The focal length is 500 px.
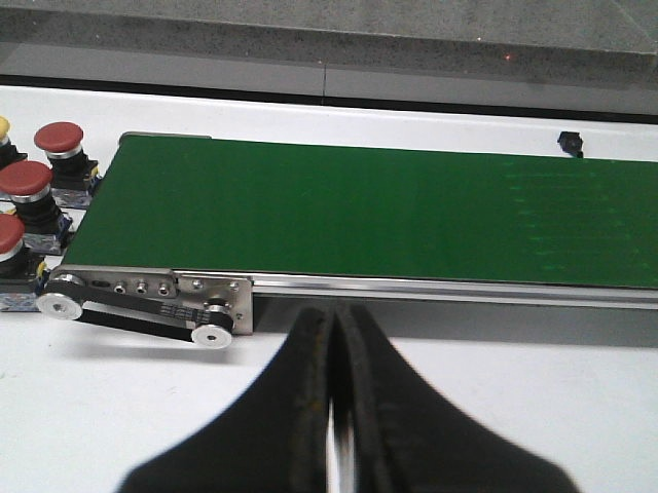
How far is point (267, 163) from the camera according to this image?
0.425m

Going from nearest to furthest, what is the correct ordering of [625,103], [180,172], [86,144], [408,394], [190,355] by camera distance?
[408,394], [190,355], [180,172], [86,144], [625,103]

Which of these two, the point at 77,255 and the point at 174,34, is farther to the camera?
the point at 174,34

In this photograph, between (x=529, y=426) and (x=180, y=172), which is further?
(x=180, y=172)

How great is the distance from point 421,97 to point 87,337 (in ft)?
1.475

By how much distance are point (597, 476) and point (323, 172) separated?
11.37 inches

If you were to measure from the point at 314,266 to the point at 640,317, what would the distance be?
0.282 meters

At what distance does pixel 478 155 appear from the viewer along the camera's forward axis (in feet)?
1.473

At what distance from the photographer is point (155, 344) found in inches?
14.81

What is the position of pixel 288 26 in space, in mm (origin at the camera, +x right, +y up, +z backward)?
(-46, 217, -555)

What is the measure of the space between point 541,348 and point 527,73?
0.338 metres

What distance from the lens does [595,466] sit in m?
0.332

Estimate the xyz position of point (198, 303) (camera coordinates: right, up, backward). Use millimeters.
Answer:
(-92, -56, -355)

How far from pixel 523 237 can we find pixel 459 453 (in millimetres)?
342

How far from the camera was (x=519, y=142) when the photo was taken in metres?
0.593

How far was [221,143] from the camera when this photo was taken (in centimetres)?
44.2

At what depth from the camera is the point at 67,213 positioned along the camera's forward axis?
467 mm

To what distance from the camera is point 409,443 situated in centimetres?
6.5

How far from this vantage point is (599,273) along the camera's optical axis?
359 millimetres

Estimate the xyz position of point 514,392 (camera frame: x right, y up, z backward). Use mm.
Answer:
(133, -122, -367)

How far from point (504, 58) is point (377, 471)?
0.584 meters

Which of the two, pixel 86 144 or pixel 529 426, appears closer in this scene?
pixel 529 426

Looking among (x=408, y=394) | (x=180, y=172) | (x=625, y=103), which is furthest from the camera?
(x=625, y=103)
